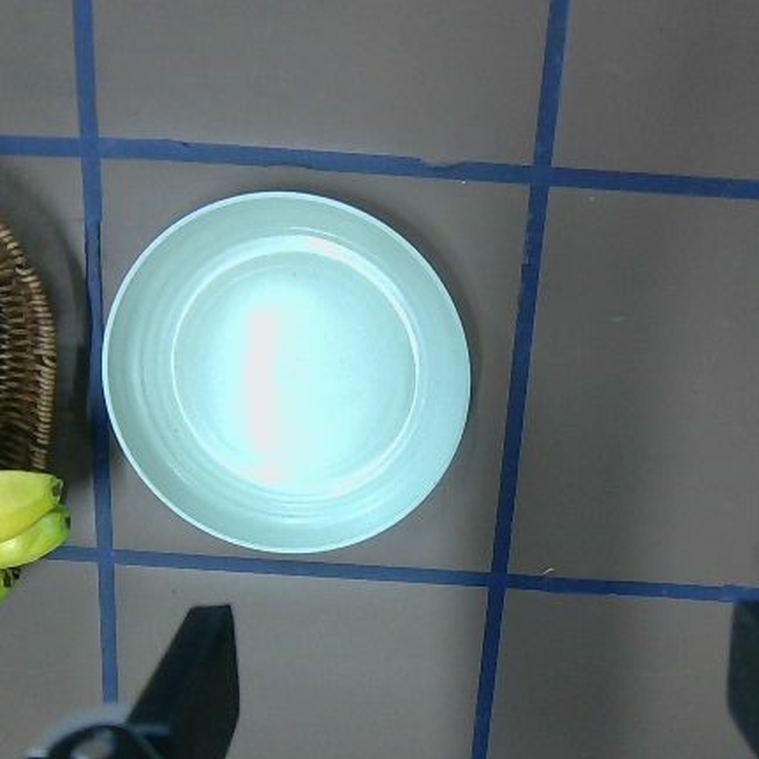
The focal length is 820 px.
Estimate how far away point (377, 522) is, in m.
0.466
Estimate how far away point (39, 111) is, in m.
0.429
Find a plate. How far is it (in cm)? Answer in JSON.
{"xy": [289, 368], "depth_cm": 45.7}
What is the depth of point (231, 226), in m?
0.427
